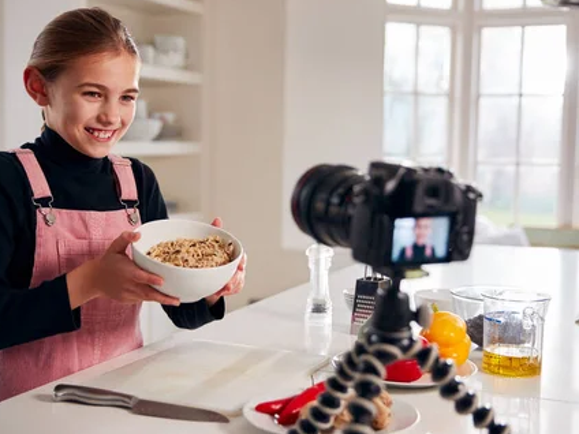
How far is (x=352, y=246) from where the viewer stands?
0.82m

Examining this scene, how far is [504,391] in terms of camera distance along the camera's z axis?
1245 millimetres

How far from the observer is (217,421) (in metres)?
1.07

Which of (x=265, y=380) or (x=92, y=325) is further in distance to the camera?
(x=92, y=325)

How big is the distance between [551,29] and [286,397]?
483cm

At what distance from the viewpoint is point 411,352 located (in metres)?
0.79

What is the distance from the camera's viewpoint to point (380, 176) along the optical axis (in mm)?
788

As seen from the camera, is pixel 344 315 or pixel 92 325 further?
pixel 344 315

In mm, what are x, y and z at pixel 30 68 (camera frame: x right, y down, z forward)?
(-456, -261, 1470)

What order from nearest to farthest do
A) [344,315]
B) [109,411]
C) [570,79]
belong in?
[109,411] < [344,315] < [570,79]

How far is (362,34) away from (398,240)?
428 cm

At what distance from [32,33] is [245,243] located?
2.00 m

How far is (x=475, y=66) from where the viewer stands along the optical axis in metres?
5.59

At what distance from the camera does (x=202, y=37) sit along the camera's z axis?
4.82 meters

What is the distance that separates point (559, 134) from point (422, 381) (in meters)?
4.56

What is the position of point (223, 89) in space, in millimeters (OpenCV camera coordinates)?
(-391, -754, 4940)

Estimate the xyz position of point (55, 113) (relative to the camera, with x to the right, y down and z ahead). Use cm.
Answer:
(-41, -18, 146)

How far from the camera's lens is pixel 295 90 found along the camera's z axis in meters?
4.82

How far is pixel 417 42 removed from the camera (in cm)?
550

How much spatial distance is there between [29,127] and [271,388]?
8.15 feet

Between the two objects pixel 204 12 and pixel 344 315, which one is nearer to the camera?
pixel 344 315

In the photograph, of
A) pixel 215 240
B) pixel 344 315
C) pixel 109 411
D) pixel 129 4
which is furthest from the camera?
pixel 129 4

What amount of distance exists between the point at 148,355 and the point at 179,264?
0.82 ft
